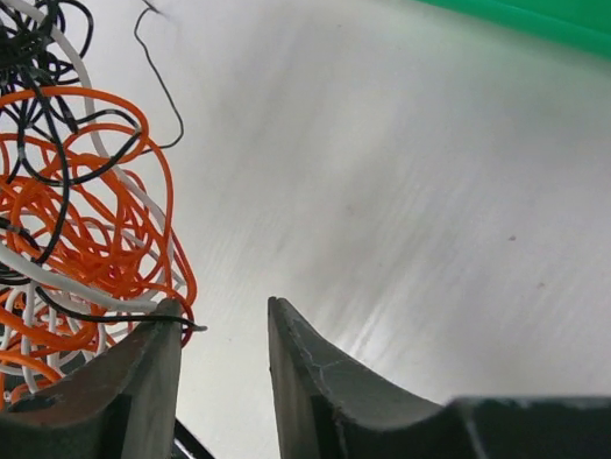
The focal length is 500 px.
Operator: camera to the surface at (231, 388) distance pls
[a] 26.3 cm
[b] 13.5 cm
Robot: [a] 26.3 cm
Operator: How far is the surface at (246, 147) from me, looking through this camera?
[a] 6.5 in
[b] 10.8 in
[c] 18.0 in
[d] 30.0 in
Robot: [b] 10.8 in
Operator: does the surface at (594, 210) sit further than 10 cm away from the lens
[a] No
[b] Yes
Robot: [b] Yes
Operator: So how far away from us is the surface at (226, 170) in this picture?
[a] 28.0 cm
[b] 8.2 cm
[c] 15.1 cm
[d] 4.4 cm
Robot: [a] 28.0 cm
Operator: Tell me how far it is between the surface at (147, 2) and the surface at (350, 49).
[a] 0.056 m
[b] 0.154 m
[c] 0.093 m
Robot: [b] 0.154 m
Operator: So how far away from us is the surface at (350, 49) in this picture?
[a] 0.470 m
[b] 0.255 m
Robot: [b] 0.255 m
